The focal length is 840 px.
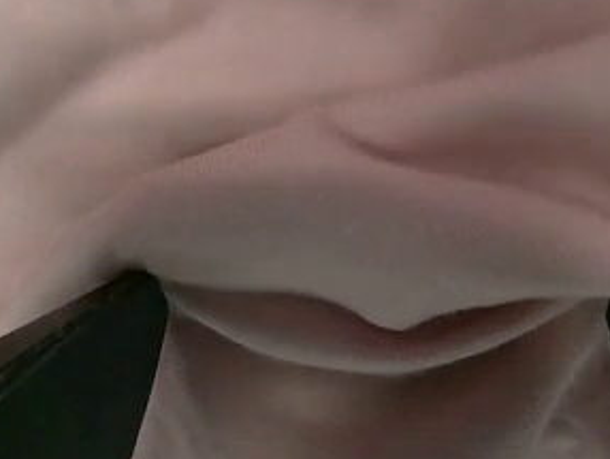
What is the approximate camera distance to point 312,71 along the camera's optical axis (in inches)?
5.18

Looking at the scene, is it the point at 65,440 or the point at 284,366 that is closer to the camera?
the point at 65,440

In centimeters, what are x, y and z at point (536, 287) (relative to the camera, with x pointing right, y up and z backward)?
(3.6, -0.9, -12.8)

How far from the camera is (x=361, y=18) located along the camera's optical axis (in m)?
0.129

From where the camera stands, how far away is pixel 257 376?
5.94 inches

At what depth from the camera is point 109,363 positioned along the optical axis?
0.131m

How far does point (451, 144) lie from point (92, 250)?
6.0cm

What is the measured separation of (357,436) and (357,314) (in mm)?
23

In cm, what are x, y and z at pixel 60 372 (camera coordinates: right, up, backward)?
(-3.1, -1.8, -11.4)

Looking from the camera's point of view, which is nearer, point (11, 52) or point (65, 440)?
point (65, 440)

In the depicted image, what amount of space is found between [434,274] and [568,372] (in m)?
0.032

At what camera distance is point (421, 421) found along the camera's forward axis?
145 millimetres

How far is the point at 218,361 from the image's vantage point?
0.151m

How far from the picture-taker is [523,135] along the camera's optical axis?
127 mm

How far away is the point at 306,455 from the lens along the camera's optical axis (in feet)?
0.493

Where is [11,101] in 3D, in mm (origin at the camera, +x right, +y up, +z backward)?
(-47, 21, -142)

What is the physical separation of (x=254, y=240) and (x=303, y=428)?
3.9cm

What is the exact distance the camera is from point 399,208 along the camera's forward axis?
126 mm
